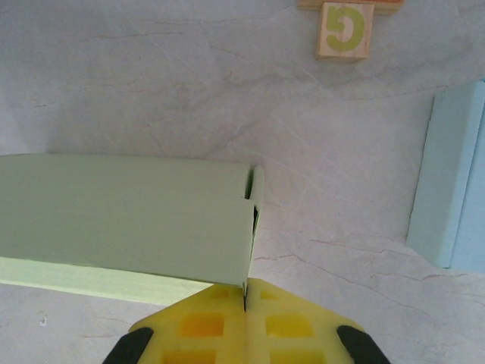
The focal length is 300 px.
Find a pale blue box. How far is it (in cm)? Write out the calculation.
Position in the image: (447, 227)
Edges: (445, 89), (445, 267)
Size in pixels = 267 - 89 = 178 px
Real size: about 10.2 cm
Distance = focal length * real size / size in pixels = 300 * 10.2 / 178 = 17.2 cm
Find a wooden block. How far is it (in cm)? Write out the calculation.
Position in the image: (345, 29)
Edges: (320, 28), (370, 34)
Size in pixels = sqrt((370 - 320)^2 + (34 - 28)^2) = 50 px
Real size: about 2.9 cm
Distance = focal length * real size / size in pixels = 300 * 2.9 / 50 = 17.4 cm
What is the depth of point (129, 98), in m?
0.206
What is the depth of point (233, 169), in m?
0.192
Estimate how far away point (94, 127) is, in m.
0.211
